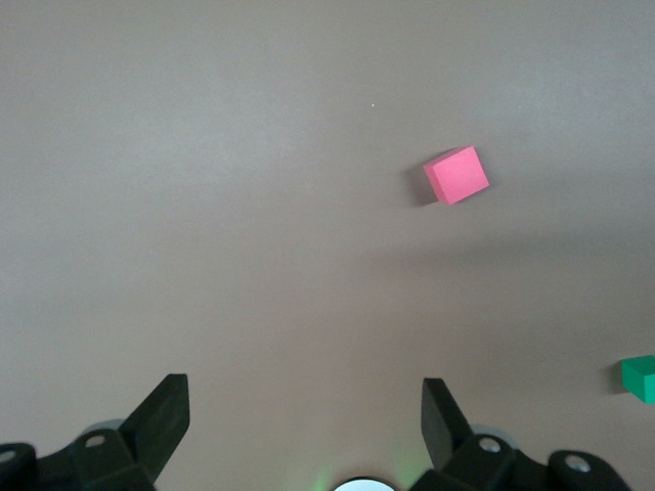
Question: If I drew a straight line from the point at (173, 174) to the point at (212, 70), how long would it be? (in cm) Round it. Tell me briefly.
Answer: About 16cm.

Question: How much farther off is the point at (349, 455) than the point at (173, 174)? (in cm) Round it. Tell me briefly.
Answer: Roughly 10cm farther from the camera.

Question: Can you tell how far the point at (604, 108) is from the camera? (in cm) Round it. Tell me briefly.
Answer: It's 56cm away.

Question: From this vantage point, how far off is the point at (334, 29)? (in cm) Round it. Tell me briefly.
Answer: It's about 55cm away.

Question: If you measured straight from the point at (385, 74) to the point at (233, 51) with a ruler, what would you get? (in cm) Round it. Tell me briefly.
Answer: Estimated: 22cm.

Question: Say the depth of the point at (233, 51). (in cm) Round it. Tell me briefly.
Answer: The camera is 56cm from the point at (233, 51).

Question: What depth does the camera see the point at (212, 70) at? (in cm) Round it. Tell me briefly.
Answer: The depth is 57cm.

